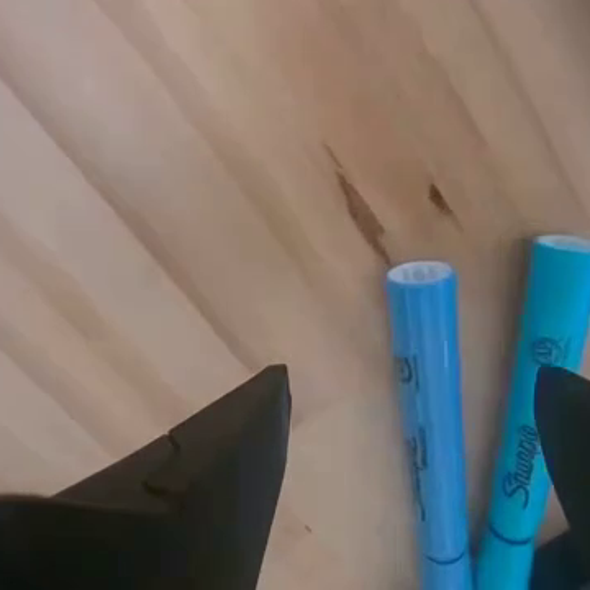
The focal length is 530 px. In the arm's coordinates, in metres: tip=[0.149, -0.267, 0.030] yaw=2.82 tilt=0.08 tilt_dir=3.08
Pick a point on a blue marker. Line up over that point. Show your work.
Blue marker: pixel (423, 281)
Spot straight below the gripper: (397, 335)
Offset right in the image ≈ 0.006 m
Offset up in the image ≈ 0.015 m
Image right, in the arm's axes = (cos(yaw), sin(yaw)) = (cos(2.82), sin(2.82)) = (-0.949, 0.316)
Image up, in the arm's axes = (-sin(yaw), cos(yaw)) = (-0.316, -0.949)
Move = offset right × image right + offset up × image up = 0.006 × (-0.949, 0.316) + 0.015 × (-0.316, -0.949) = (-0.010, -0.012) m
Goal = tip + move = (0.149, -0.267) + (-0.010, -0.012) = (0.139, -0.279) m
Length of the move = √((-0.010)² + (-0.012)²) = 0.016 m
Lined up to begin with (within 0.02 m)? 0.016 < 0.02, so yes
